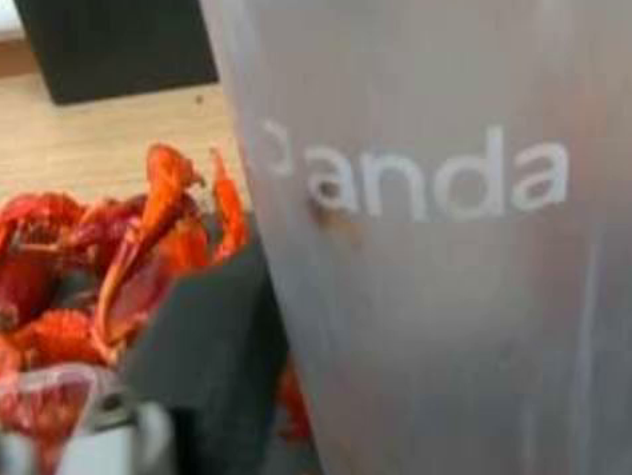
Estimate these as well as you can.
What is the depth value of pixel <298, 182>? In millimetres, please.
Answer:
about 76 millimetres
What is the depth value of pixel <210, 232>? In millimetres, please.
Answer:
about 264 millimetres
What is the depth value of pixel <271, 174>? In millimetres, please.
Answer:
about 79 millimetres
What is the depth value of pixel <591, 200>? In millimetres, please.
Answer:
about 70 millimetres
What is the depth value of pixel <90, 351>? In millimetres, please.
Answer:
about 217 millimetres
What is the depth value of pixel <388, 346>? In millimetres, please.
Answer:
about 80 millimetres
